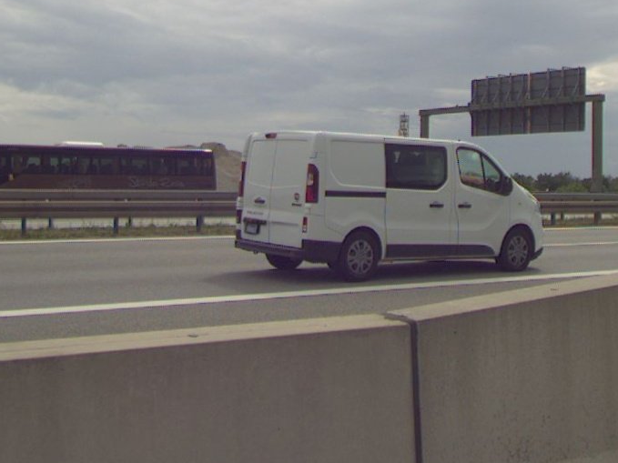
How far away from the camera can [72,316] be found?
8402 millimetres

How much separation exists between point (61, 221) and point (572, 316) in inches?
719

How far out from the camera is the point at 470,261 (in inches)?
550

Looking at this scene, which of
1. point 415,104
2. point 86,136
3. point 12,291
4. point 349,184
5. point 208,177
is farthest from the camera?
point 415,104

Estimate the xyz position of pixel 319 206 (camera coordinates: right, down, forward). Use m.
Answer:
(0.13, -0.31, 11.58)

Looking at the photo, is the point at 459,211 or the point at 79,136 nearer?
the point at 459,211

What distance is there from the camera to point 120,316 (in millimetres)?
8472

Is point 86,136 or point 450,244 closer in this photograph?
point 450,244

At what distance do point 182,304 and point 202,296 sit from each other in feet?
1.85

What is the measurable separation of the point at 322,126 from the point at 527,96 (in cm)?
5374

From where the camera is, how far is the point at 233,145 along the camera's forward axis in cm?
1074

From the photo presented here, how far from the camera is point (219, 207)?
421 inches

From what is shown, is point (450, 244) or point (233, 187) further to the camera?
point (450, 244)

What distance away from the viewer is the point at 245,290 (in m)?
10.3

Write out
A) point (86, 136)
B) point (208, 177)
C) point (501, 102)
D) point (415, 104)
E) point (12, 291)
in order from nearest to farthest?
point (12, 291) → point (208, 177) → point (86, 136) → point (501, 102) → point (415, 104)

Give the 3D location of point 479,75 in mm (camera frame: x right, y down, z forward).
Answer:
(12540, -11138, 66541)

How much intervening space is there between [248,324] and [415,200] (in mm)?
5059

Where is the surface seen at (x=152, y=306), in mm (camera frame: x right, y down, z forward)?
(-1591, 725, 9071)

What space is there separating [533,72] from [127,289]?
187ft

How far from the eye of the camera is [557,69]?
6121 cm

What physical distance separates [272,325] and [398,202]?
460 centimetres

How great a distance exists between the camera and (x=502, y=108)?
64.9m

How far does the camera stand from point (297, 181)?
1132 cm
